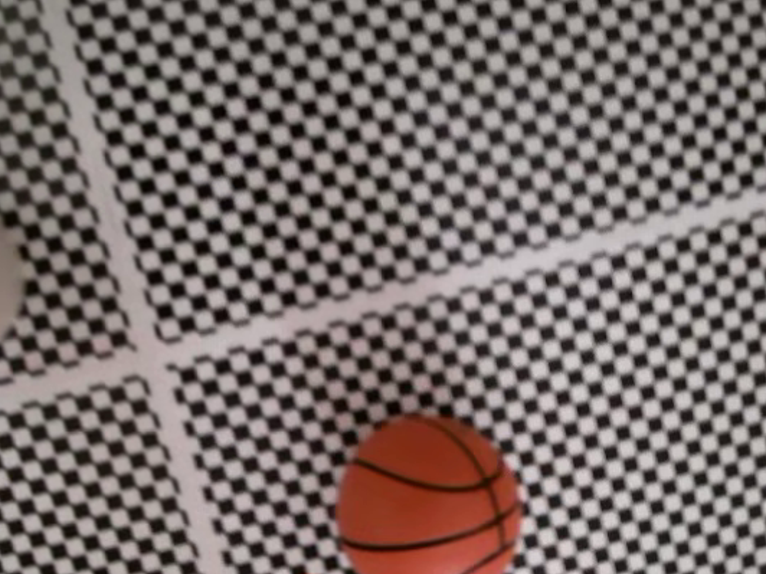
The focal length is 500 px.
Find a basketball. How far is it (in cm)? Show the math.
Position in the image: (428, 507)
Opposite edges: (346, 470), (512, 553)
Span in the image = sqrt((512 - 346)^2 + (553 - 470)^2) = 186 px
Physical span: about 5.8 cm
Depth = focal length * physical span / span in the image = 500 * 5.8 / 186 = 15.6 cm
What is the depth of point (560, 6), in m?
0.18
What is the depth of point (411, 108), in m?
0.18
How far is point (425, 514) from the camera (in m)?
0.16
